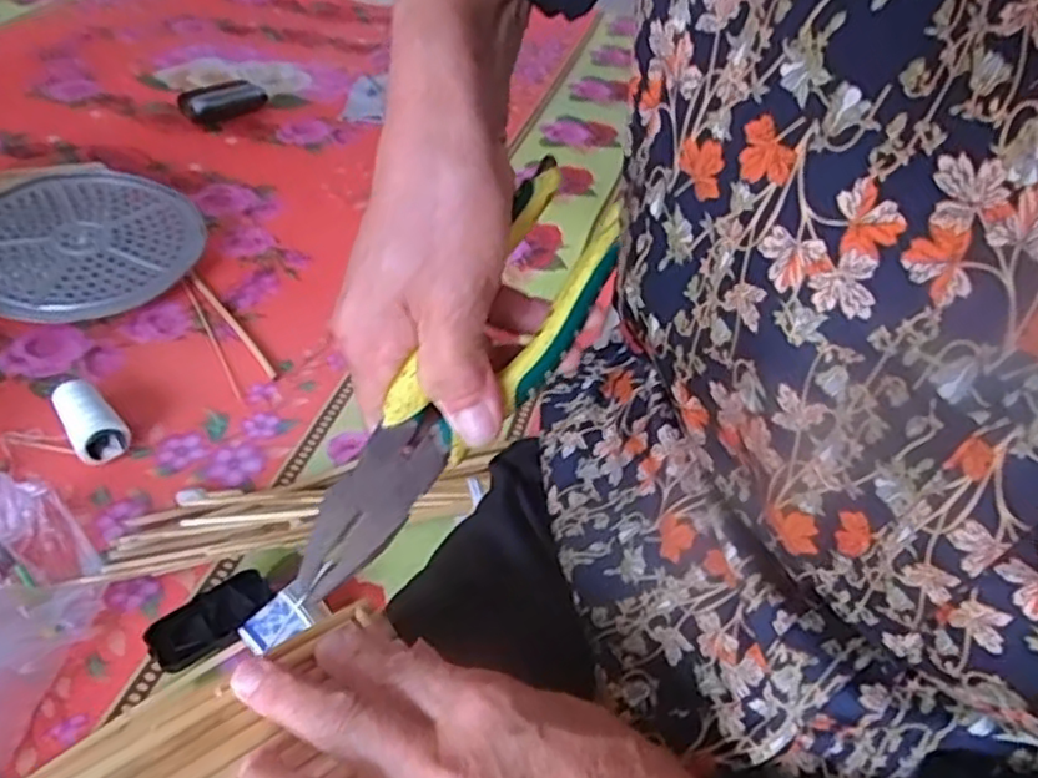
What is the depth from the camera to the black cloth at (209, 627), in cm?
70.9
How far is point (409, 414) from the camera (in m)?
0.296
